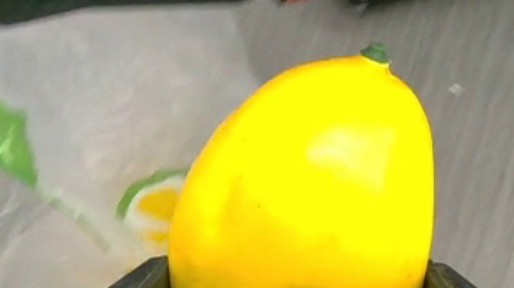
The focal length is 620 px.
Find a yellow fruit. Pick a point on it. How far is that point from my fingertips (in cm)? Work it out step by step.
Where the fingertips would meet: pixel (291, 271), depth ≈ 14.9 cm
Yellow fruit: pixel (307, 199), depth ≈ 11.9 cm
Ahead = object depth - fingertip depth = 11.9 - 14.9 = -3.0 cm
Right of the fingertips ≈ 0.4 cm
Down from the fingertips ≈ -1.7 cm
Total distance = √(ahead² + right² + down²) = √((-3.0)² + 0.4² + (-1.7)²) = 3.5 cm
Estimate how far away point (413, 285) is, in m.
0.132
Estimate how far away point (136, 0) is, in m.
0.166
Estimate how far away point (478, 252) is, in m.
0.392
